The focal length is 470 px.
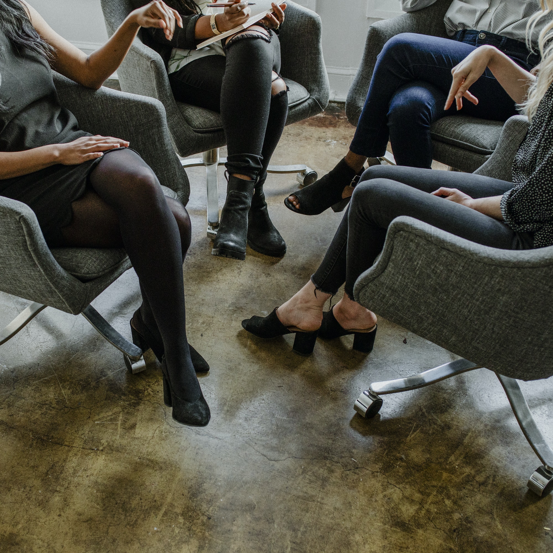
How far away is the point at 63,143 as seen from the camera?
1224mm

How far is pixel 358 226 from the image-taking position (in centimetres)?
112

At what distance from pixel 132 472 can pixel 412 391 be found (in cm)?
83

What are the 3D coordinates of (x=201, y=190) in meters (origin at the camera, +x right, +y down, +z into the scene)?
(-0.36, -0.41, 2.27)

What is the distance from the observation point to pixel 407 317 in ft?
3.30

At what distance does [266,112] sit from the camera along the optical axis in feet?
5.29

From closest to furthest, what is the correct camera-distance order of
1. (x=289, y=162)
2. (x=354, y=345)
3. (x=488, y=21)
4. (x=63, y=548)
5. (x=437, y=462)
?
(x=63, y=548), (x=437, y=462), (x=354, y=345), (x=488, y=21), (x=289, y=162)

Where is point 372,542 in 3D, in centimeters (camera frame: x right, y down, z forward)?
(22, 60, 106)

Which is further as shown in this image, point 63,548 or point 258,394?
point 258,394

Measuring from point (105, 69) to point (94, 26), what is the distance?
7.87 feet

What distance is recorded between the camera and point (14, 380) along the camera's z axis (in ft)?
4.49

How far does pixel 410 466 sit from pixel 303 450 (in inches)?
11.1

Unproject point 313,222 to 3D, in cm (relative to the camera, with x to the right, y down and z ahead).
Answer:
(17, -24, 212)

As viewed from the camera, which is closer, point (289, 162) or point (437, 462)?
point (437, 462)

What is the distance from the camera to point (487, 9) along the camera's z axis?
181cm

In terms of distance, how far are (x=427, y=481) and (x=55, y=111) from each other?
1368 mm

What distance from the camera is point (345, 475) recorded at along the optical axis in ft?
3.88

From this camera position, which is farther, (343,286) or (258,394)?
(343,286)

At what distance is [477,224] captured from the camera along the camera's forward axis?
1.02m

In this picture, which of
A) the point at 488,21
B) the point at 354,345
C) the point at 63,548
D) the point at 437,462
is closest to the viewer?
the point at 63,548

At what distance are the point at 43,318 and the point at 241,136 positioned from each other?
91 cm

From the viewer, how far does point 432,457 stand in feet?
4.08

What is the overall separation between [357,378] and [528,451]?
0.50 metres
